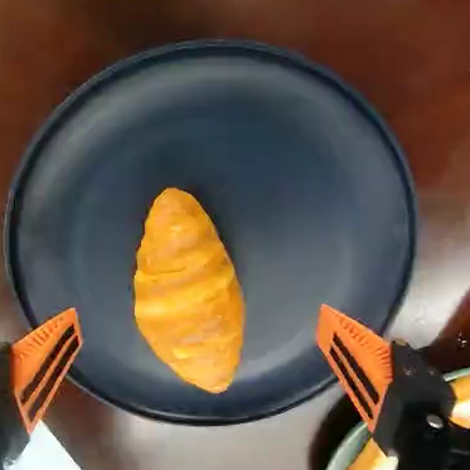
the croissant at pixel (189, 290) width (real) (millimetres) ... 63
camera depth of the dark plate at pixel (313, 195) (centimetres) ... 18.4
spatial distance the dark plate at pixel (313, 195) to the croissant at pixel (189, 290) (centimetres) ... 9.5
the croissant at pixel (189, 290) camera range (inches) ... 6.4
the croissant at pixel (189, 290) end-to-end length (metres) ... 0.116
